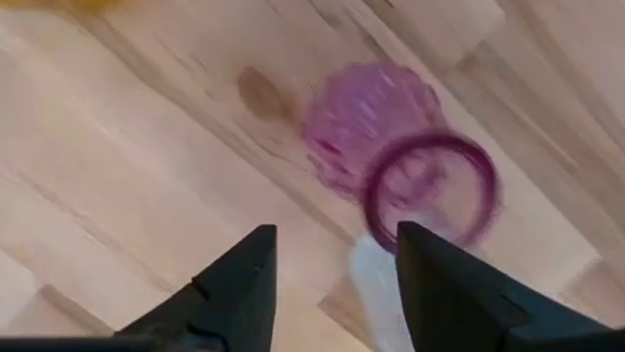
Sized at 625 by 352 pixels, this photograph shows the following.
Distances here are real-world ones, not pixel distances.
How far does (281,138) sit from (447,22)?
0.098 meters

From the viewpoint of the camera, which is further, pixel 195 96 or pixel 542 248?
pixel 542 248

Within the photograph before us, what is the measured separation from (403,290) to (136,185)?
0.170 meters

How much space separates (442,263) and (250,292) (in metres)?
0.035

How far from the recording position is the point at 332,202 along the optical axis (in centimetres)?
24.0

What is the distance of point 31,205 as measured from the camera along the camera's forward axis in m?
0.227

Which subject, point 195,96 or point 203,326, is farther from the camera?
point 195,96

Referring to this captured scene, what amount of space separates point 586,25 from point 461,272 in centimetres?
20.0

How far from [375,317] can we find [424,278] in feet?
0.620

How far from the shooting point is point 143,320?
6.2 centimetres

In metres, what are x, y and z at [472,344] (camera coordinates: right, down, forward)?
(0.024, 0.025, 0.069)

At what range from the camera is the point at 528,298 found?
7.1 cm

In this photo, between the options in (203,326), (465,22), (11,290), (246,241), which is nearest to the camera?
(203,326)

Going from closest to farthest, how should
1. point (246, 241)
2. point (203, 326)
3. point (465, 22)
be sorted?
point (203, 326)
point (246, 241)
point (465, 22)

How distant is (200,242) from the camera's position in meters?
0.241

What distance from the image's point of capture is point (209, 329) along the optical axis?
60mm

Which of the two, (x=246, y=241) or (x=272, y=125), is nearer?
(x=246, y=241)

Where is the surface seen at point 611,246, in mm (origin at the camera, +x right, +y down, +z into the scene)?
(170, 40, 262)

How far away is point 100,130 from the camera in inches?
8.58

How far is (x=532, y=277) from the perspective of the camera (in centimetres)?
26.4

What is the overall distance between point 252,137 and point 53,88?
0.322 ft

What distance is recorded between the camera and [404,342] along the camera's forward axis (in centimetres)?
27.2

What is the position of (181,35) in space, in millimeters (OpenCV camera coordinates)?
(-62, -66, 207)
